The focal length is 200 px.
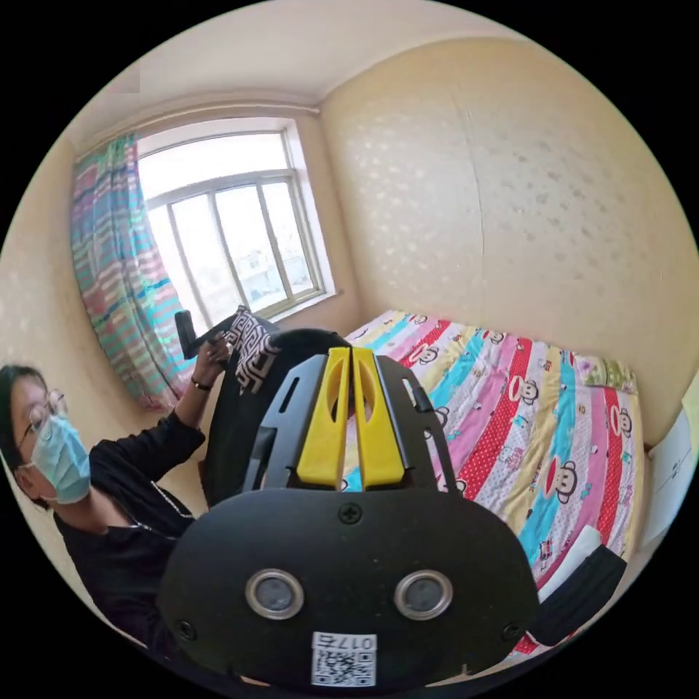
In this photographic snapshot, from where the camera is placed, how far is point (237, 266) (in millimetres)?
1509

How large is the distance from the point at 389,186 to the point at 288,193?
3.345 ft

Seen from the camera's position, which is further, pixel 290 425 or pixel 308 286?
pixel 308 286

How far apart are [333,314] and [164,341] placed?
1.512 meters

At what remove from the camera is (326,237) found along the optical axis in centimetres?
177.3

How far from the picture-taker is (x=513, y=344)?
1.078 m

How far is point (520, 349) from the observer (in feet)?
3.328

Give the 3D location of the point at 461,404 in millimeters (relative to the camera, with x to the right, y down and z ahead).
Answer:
(531, 219, 853)

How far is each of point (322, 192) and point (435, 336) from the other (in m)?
1.690

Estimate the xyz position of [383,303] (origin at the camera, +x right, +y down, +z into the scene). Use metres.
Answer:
(0.354, -0.539, 2.001)

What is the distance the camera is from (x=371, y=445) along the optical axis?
0.068 metres

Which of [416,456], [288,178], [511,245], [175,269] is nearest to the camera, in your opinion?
[416,456]

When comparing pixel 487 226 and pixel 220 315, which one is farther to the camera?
pixel 220 315

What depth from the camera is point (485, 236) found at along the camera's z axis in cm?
99.6

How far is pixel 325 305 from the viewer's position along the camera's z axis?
1.955 meters

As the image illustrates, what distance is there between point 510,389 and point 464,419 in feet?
1.054

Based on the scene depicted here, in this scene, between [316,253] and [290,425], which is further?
[316,253]

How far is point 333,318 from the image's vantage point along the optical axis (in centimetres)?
205.3

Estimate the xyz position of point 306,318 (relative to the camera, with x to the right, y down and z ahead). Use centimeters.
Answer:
(-39.4, -36.3, 186.0)

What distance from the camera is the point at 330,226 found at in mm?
1754

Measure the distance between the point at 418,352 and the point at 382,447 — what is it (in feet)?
4.261

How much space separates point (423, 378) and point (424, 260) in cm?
96.8

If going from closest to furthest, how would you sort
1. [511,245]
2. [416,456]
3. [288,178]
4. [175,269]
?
[416,456] < [511,245] < [175,269] < [288,178]
